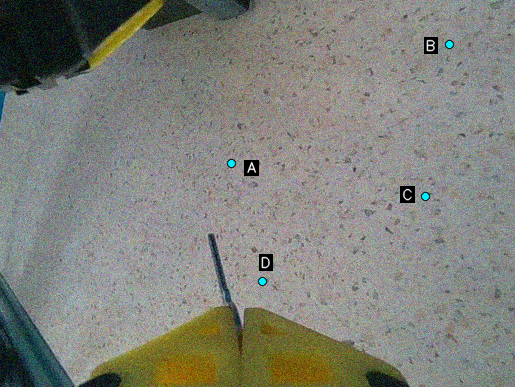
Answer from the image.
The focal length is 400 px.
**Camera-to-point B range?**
16.4 cm

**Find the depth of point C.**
16.6 cm

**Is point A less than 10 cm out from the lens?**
nope

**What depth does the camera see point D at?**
21.9 cm

